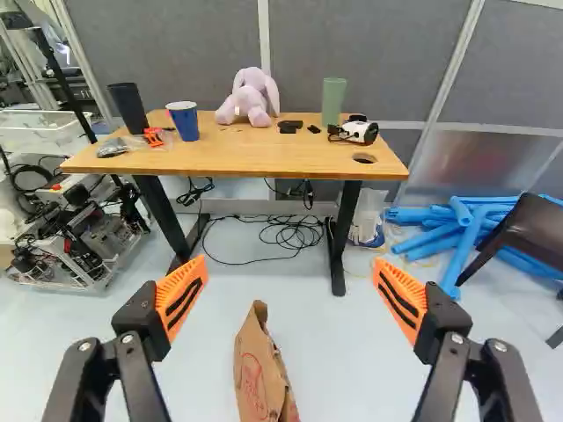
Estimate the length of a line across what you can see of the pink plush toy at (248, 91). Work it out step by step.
Real span: about 21.5 cm
Edge pixels: (247, 115), (250, 67)
Span in the image = sqrt((250 - 247)^2 + (115 - 67)^2) = 48 px
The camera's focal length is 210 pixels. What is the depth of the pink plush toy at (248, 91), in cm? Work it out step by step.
Depth = focal length * real span / span in the image = 210 * 21.5 / 48 = 94.1 cm
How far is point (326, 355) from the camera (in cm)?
87.7
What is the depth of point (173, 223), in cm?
107.0
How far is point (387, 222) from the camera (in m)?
1.47
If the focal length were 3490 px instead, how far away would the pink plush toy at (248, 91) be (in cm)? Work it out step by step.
Depth = focal length * real span / span in the image = 3490 * 21.5 / 48 = 1563.2 cm
